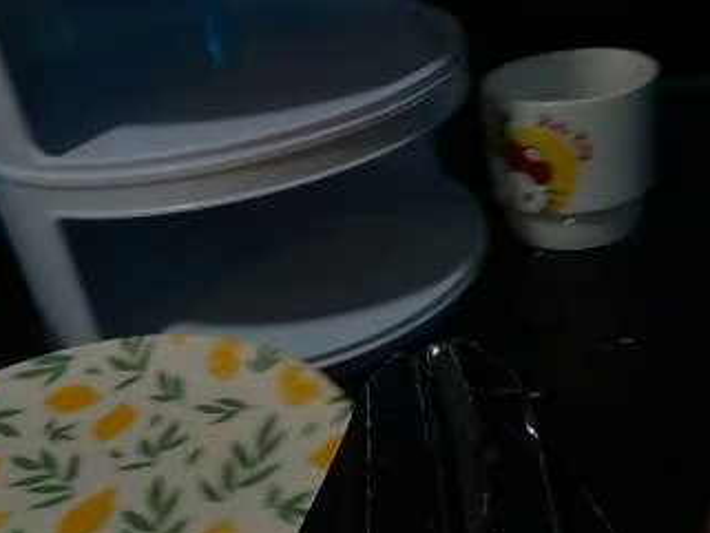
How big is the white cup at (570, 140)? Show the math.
Actual size ~ 10.7 cm
Edges: (570, 51), (570, 248)
Size in the image = 248 - 51 = 197 px
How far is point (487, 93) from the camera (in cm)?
44.5
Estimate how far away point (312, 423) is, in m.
0.26
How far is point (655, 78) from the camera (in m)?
0.43
